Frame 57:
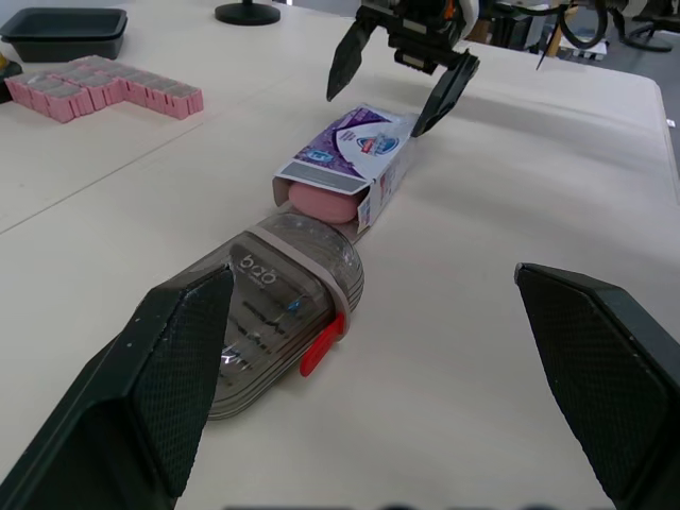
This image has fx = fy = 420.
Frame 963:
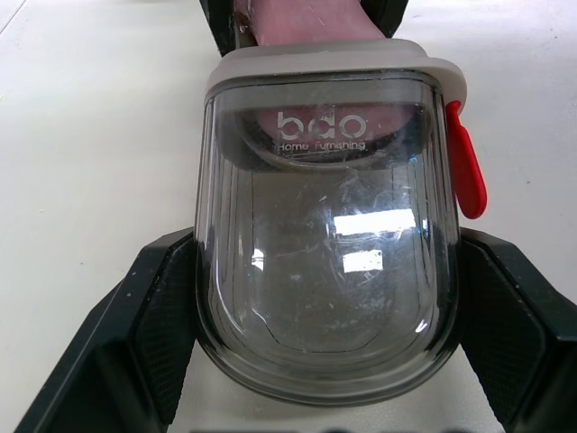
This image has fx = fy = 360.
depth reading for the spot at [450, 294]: 8.1 centimeters
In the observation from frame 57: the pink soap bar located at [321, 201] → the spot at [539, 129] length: 29.4 centimeters
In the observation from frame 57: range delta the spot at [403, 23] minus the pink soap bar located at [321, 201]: 6.8 centimeters
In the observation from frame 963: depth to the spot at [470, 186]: 10.2 centimeters
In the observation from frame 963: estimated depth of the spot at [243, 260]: 8.3 centimeters
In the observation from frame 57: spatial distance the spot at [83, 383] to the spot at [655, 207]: 41.0 centimeters
